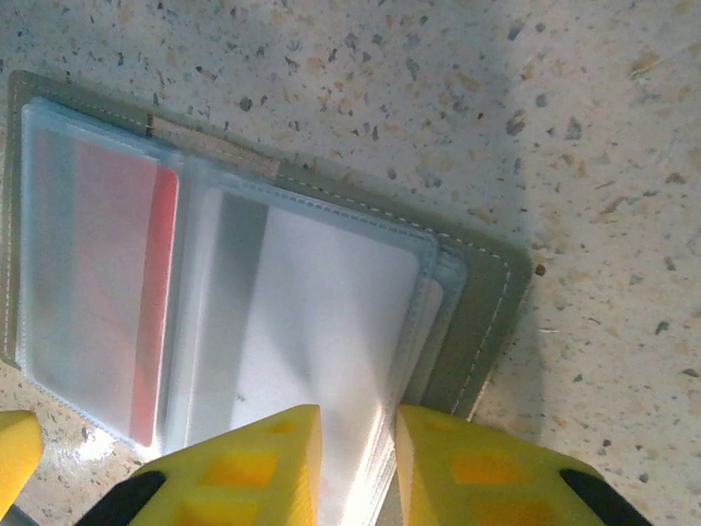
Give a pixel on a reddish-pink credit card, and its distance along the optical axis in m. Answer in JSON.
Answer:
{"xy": [121, 297], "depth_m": 0.120}

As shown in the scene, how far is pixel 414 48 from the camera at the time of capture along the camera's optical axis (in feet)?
0.277

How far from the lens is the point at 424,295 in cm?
8.6

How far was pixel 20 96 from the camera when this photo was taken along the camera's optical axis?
142mm

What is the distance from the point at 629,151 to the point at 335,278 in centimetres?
5.9

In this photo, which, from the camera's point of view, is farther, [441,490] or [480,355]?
[480,355]

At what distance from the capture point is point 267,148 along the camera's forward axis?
0.337ft

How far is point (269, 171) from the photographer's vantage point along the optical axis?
0.337 feet

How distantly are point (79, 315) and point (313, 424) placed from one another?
9.0 cm

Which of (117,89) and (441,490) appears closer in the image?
(441,490)

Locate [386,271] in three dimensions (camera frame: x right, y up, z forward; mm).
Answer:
(7, -1, 88)

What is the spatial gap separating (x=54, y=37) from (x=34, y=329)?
0.301ft

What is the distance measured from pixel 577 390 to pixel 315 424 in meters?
0.051

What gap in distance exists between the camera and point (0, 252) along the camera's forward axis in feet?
0.490

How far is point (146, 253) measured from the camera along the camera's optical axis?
0.369 feet

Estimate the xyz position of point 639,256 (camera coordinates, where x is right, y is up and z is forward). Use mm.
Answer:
(50, 2, 74)

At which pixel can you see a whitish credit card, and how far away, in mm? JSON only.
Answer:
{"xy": [317, 318], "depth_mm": 96}

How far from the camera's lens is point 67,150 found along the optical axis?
0.380 feet
